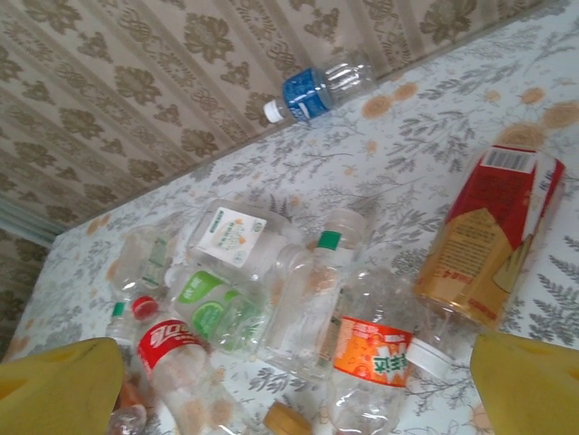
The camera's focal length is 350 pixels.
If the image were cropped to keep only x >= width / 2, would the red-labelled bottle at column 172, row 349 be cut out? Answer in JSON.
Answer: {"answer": "yes"}
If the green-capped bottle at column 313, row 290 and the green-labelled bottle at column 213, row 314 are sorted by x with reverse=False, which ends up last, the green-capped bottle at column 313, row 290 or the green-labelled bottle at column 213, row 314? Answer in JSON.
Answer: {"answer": "the green-capped bottle"}
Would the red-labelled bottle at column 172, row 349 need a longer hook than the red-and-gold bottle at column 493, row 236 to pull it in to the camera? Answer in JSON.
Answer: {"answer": "yes"}
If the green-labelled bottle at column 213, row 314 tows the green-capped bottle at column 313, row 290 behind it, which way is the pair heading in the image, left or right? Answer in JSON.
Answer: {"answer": "left"}
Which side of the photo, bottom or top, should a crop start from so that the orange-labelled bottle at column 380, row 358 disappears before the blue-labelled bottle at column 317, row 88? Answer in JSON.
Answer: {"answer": "bottom"}
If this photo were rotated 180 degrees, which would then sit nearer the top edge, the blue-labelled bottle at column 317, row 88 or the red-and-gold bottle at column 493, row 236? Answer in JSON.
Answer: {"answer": "the red-and-gold bottle"}
